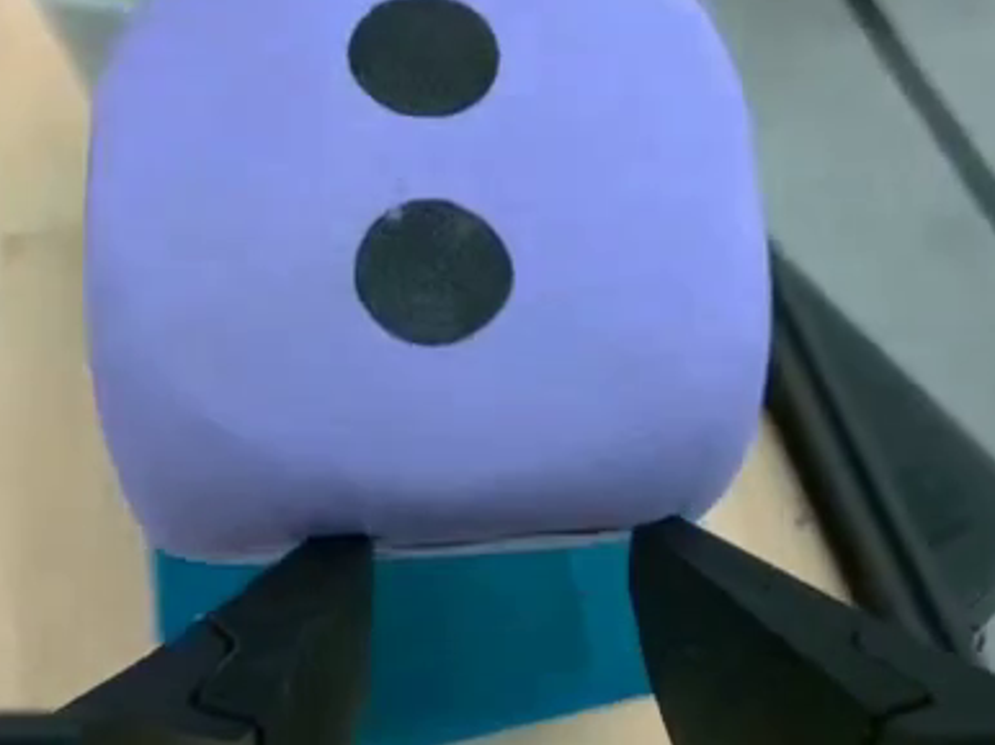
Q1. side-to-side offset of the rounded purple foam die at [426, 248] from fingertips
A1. Left: 1 cm.

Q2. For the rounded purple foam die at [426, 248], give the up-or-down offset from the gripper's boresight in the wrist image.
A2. Up: 4 cm.

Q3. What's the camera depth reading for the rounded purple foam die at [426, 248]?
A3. 10 cm.

